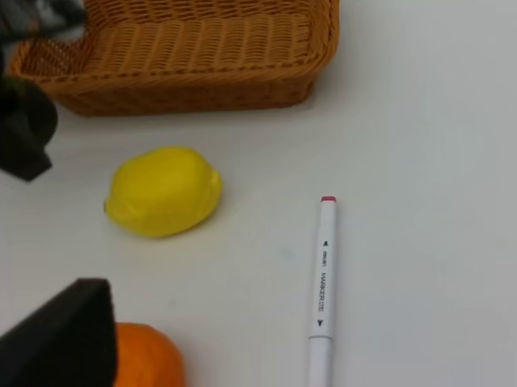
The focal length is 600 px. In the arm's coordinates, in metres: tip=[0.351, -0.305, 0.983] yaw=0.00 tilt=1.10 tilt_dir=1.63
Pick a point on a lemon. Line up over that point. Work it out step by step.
Lemon: at (166, 191)
Spot straight below the gripper: below the picture
Error right in the picture ≈ -0.130 m
Error up in the picture ≈ 0.206 m
Picture right, in the arm's axes = (cos(yaw), sin(yaw)) = (cos(0.00), sin(0.00)) = (1.000, 0.000)
Picture up, in the arm's axes = (-sin(yaw), cos(yaw)) = (0.000, 1.000)
Move = error right × picture right + error up × picture up = -0.130 × (1.000, 0.000) + 0.206 × (0.000, 1.000) = (-0.130, 0.206) m
New position = tip + move = (0.351, -0.305) + (-0.130, 0.206) = (0.221, -0.099) m
Length of the move = √((-0.130)² + 0.206²) = 0.244 m
Lined up already (within 0.02 m)? 0.244 ≥ 0.02, so no
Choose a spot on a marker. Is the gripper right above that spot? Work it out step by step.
Marker: at (323, 282)
Spot straight below the gripper: below the picture
Error right in the picture ≈ -0.020 m
Error up in the picture ≈ 0.145 m
Picture right, in the arm's axes = (cos(yaw), sin(yaw)) = (cos(0.00), sin(0.00)) = (1.000, 0.000)
Picture up, in the arm's axes = (-sin(yaw), cos(yaw)) = (0.000, 1.000)
Move = error right × picture right + error up × picture up = -0.020 × (1.000, 0.000) + 0.145 × (0.000, 1.000) = (-0.020, 0.145) m
New position = tip + move = (0.351, -0.305) + (-0.020, 0.145) = (0.331, -0.160) m
Length of the move = √((-0.020)² + 0.145²) = 0.146 m
Lined up (within 0.02 m)? 0.146 ≥ 0.02, so no
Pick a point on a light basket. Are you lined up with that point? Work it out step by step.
Light basket: at (186, 83)
Spot straight below the gripper: below the picture
Error right in the picture ≈ -0.128 m
Error up in the picture ≈ 0.317 m
Picture right, in the arm's axes = (cos(yaw), sin(yaw)) = (cos(0.00), sin(0.00)) = (1.000, 0.000)
Picture up, in the arm's axes = (-sin(yaw), cos(yaw)) = (0.000, 1.000)
Move = error right × picture right + error up × picture up = -0.128 × (1.000, 0.000) + 0.317 × (0.000, 1.000) = (-0.128, 0.317) m
New position = tip + move = (0.351, -0.305) + (-0.128, 0.317) = (0.223, 0.012) m
Length of the move = √((-0.128)² + 0.317²) = 0.342 m
Lined up (within 0.02 m)? 0.342 ≥ 0.02, so no
